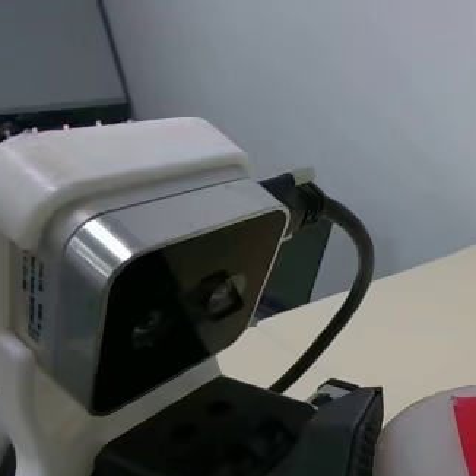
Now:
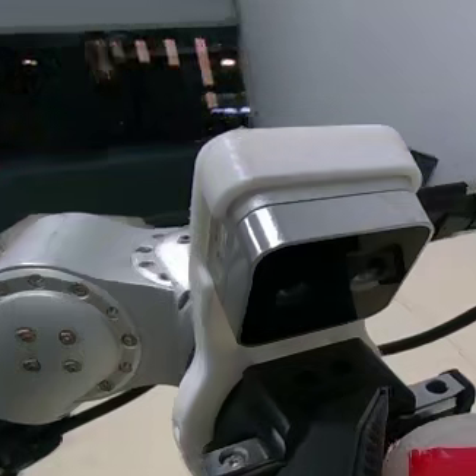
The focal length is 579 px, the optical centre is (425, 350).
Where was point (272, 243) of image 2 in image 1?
moved
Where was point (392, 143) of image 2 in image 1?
moved
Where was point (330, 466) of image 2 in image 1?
on the gripper
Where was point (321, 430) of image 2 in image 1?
on the gripper
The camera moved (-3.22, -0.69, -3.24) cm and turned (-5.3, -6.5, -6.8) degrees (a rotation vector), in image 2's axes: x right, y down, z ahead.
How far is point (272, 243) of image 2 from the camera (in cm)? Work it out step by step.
In image 1: it moved, so can't triangulate
Depth by eye ≈ 11.0 cm
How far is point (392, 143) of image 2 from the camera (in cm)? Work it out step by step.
In image 1: it moved, so can't triangulate
Depth by eye ≈ 12.6 cm
